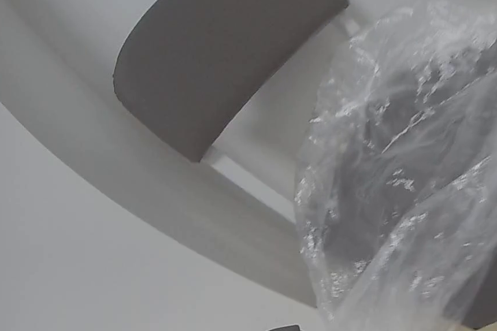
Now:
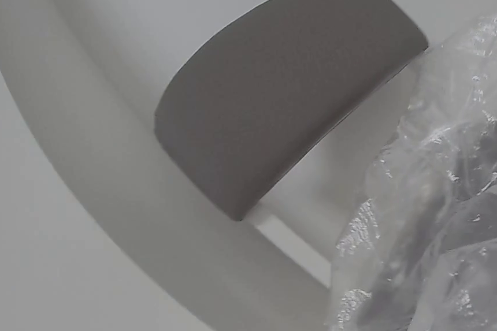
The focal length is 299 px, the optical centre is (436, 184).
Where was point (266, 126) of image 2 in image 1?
[219, 83]
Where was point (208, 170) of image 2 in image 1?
[174, 124]
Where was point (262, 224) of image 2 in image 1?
[217, 164]
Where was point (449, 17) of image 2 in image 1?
out of view
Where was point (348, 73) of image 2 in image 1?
[284, 34]
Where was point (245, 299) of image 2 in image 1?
[210, 228]
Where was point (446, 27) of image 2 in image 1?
out of view
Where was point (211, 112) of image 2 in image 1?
[172, 74]
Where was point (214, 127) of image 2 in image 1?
[176, 88]
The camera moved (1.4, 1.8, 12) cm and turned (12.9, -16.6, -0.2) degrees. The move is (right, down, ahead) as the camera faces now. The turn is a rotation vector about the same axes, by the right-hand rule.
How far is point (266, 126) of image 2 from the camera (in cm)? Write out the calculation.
In image 1: (219, 83)
Lens distortion: too large to triangulate
Estimated depth ≈ 31.5 cm
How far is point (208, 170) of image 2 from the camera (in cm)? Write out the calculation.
In image 1: (174, 124)
Lens distortion: too large to triangulate
Estimated depth ≈ 27.7 cm
